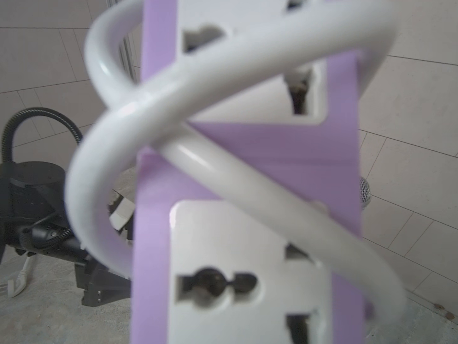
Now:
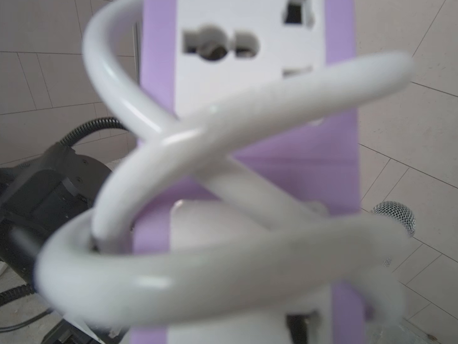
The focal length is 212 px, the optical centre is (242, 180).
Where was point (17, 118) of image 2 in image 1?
[24, 149]
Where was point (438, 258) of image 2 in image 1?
[431, 225]
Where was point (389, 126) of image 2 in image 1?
[360, 100]
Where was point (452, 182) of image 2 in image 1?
[430, 146]
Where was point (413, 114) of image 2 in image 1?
[380, 84]
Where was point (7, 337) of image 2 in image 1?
[30, 340]
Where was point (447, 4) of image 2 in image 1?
out of view
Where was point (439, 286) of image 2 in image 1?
[437, 254]
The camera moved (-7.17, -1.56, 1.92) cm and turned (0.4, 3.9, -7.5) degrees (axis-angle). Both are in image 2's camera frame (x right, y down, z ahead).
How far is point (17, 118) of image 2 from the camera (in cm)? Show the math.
Same point in image 1: (24, 149)
Lens distortion: small
Corrected for the turn = (24, 149) rotated by (-0.4, -3.9, 7.5) degrees = (-1, 117)
Parallax in x = -1 − 17 = -18 px
Pixels from centre = -1 − 242 = -243 px
Depth = (focal length × move right − pixels from centre × move ahead) / parallax = (212 × (-7.17) − (-243) × 1.92) / (-18) = (-1520.04 − (-466.56)) / (-18) = -1053.48 / (-18) = 58.5 cm
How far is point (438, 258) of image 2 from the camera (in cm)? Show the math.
Same point in image 1: (431, 225)
Lens distortion: small, but non-square pixels can throw off triangulation
Estimated depth ≈ 47.9 cm
